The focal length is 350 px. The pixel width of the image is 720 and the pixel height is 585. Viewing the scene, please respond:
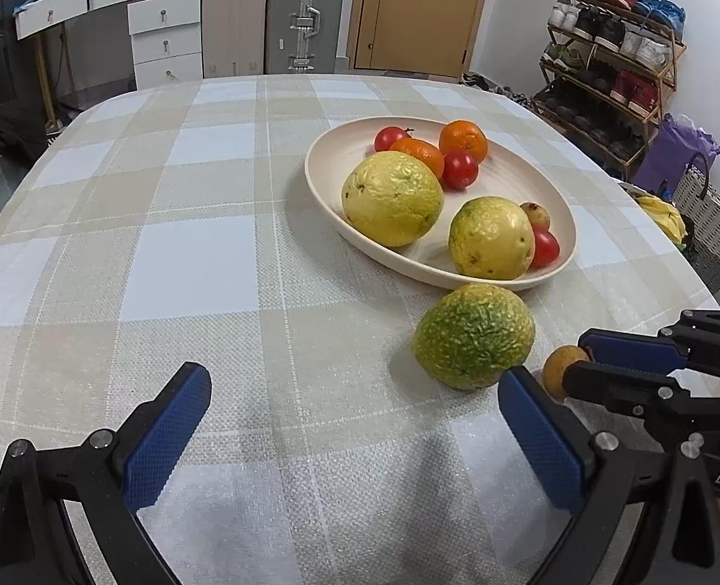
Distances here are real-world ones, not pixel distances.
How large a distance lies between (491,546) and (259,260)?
0.181 meters

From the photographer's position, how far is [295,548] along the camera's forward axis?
3.87 inches

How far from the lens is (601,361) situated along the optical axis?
0.140 meters

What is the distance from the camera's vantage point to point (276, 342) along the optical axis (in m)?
0.153

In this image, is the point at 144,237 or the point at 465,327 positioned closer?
the point at 465,327

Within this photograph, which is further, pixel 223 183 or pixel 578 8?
pixel 578 8

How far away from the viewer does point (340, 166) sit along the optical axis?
0.242 metres

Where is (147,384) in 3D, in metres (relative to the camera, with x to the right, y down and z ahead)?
(-0.093, 0.043, 0.128)

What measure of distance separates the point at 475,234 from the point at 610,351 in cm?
9.2

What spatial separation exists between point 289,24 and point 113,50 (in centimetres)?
116.5

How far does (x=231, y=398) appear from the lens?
0.436 feet

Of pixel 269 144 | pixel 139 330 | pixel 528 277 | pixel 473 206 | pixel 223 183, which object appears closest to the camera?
pixel 139 330

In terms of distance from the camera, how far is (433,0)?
5.616ft

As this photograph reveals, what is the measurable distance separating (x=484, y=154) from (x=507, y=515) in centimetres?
25.6

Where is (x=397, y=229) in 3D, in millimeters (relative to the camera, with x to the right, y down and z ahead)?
(19, -31, 170)

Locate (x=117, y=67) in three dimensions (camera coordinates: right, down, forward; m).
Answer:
(-1.495, -1.339, 1.369)

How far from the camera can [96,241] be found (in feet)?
0.569

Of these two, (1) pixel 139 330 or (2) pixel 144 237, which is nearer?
(1) pixel 139 330

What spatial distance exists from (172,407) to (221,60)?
1769mm

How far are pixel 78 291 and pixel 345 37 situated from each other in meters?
2.368

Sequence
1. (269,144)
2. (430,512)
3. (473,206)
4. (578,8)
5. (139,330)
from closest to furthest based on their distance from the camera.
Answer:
(430,512)
(139,330)
(473,206)
(269,144)
(578,8)

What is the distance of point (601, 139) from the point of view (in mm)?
1176

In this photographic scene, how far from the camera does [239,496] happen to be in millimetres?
108
